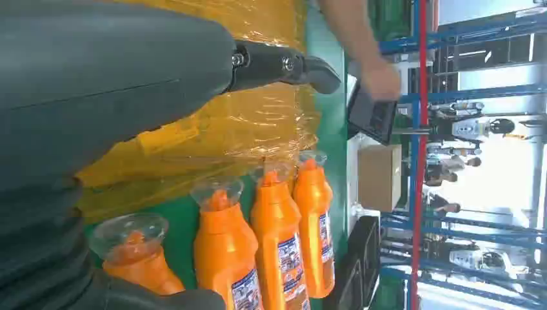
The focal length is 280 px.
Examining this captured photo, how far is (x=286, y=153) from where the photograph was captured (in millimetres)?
516

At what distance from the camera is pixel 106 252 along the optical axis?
0.218 metres

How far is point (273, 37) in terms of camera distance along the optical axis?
48.2 cm

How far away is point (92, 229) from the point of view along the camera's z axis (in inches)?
9.54

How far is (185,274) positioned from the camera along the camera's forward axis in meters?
0.334

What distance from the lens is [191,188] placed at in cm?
33.4

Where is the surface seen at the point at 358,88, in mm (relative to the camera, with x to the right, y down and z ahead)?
(265, -224, 910)

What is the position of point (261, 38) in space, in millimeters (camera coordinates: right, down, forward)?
(-27, -194, 452)

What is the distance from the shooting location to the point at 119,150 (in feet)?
0.848

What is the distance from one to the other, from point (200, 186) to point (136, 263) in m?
0.120

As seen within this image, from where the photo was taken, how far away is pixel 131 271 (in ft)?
0.726

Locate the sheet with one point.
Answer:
(213, 129)
